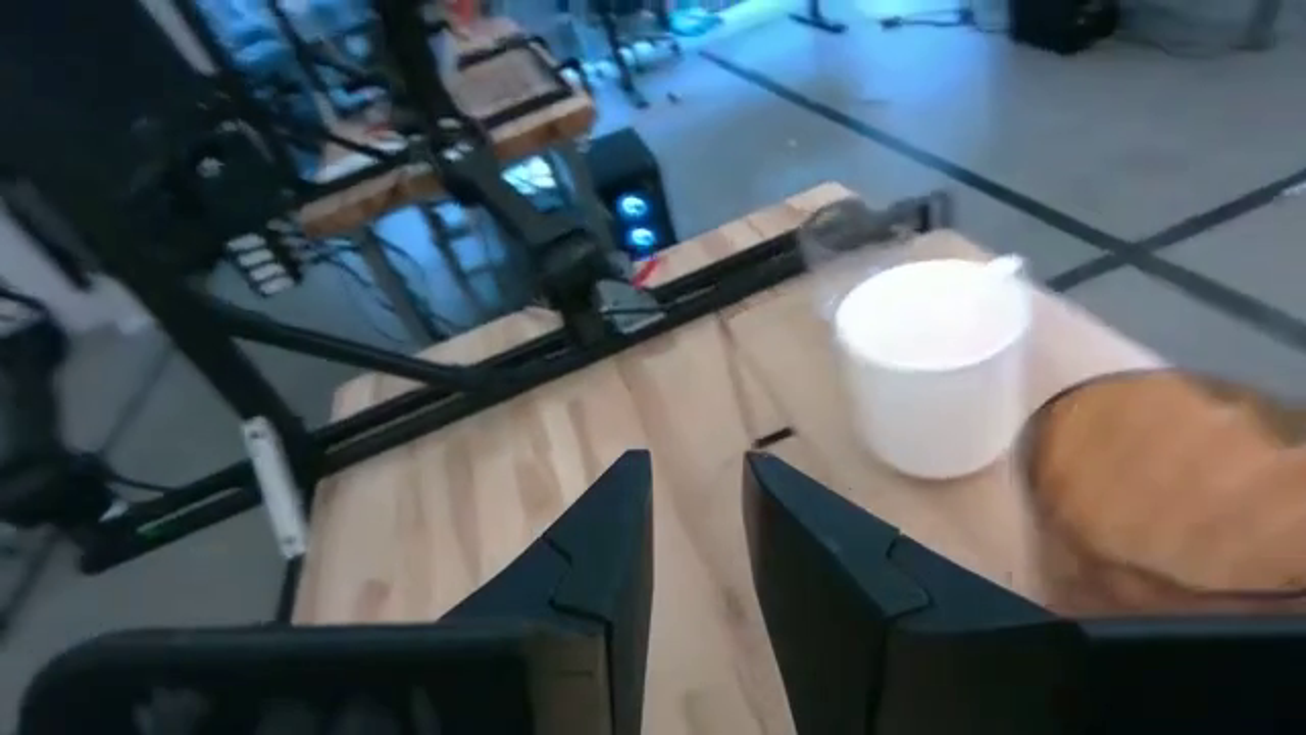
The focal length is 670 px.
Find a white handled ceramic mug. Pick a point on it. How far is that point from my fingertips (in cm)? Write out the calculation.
Where the fingertips would meet: at (715, 481), depth: about 10.9 cm
White handled ceramic mug: at (931, 319), depth: about 32.7 cm
Ahead = object depth - fingertip depth = 32.7 - 10.9 = 21.8 cm
Right of the fingertips: about 12.8 cm
Down from the fingertips: about -4.2 cm
Distance = sqrt(ahead^2 + right^2 + down^2) = sqrt(21.8^2 + 12.8^2 + (-4.2)^2) = 25.6 cm
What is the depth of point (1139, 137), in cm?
237.2
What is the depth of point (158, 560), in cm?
81.5
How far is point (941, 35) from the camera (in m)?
3.726
